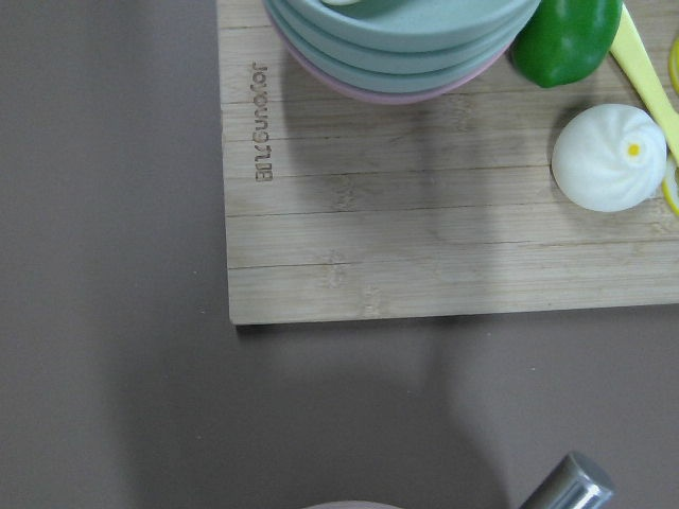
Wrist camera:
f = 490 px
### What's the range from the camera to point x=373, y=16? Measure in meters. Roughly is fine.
Roughly 0.24 m from the viewpoint.

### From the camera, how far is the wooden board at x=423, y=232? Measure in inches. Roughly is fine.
The camera is 11 in from the wooden board at x=423, y=232.

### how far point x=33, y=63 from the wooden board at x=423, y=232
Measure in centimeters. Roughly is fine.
About 26 cm apart.

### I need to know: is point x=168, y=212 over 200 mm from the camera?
Yep

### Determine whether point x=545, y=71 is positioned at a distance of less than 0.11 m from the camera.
Nope

